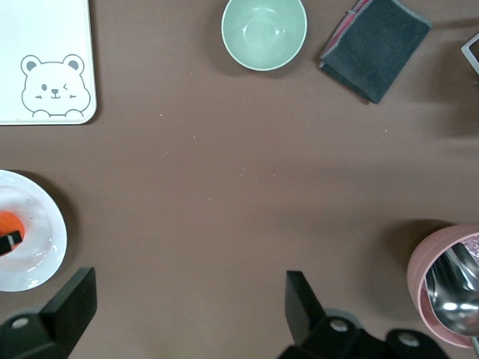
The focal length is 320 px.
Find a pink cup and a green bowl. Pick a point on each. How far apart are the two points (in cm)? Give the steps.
Pink cup: at (446, 237), depth: about 49.0 cm
Green bowl: at (265, 17), depth: about 48.6 cm
Gap in the image plane: about 43.7 cm
Depth gap = 49.0 - 48.6 = 0.4 cm
Distance = sqrt(gap in the image plane^2 + depth gap^2) = sqrt(43.7^2 + 0.4^2) = 43.7 cm
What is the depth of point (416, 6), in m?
0.489
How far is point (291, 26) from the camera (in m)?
0.475
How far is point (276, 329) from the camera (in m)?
0.610
